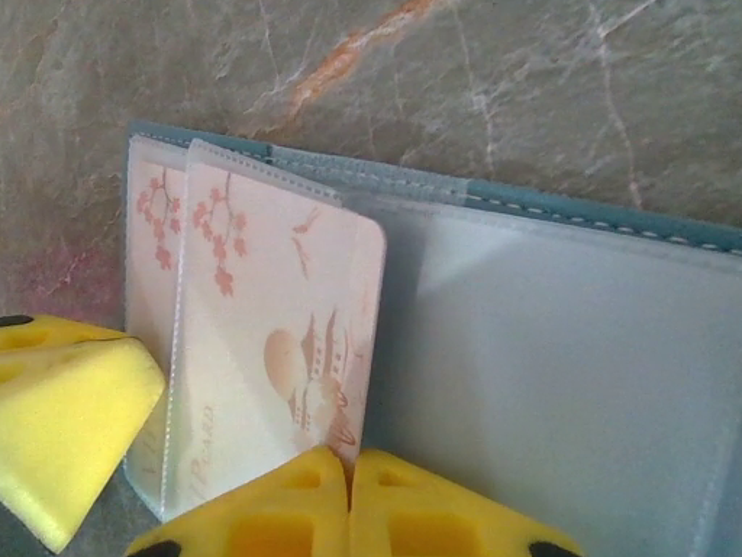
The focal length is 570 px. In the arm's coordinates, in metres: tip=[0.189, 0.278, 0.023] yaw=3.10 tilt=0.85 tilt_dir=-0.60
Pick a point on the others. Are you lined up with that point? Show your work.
Others: at (268, 315)
Where the gripper would land, going straight down: (391, 464)
Gap right in the picture ≈ -0.016 m
Gap up in the picture ≈ 0.027 m
Picture right, in the arm's axes = (cos(yaw), sin(yaw)) = (cos(3.10), sin(3.10)) = (-0.999, 0.042)
Picture up, in the arm's axes = (-sin(yaw), cos(yaw)) = (-0.042, -0.999)
Move = gap right × picture right + gap up × picture up = -0.016 × (-0.999, 0.042) + 0.027 × (-0.042, -0.999) = (0.015, -0.028) m
Goal = tip + move = (0.189, 0.278) + (0.015, -0.028) = (0.204, 0.250) m
Length of the move = √(0.015² + (-0.028)²) = 0.032 m
Lined up (within 0.02 m)? 0.032 ≥ 0.02, so no
